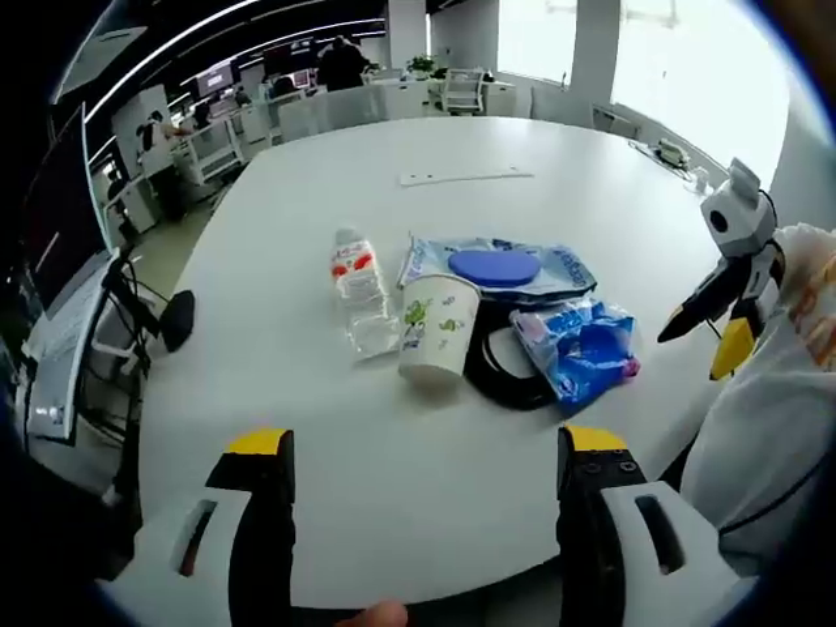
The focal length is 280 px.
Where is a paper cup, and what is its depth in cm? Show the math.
Location: (439, 301)
Endpoints: (435, 384), (442, 274)
Apparent span = √((442 - 435)² + (384 - 274)²) = 110 px
Real span ≈ 9.2 cm
Depth = focal length · real span / apparent span = 280 · 9.2 / 110 = 23.4 cm
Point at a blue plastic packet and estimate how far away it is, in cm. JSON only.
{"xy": [576, 342], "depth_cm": 23.3}
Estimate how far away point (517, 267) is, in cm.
30.3
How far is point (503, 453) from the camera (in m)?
0.202
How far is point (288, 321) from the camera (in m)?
0.292
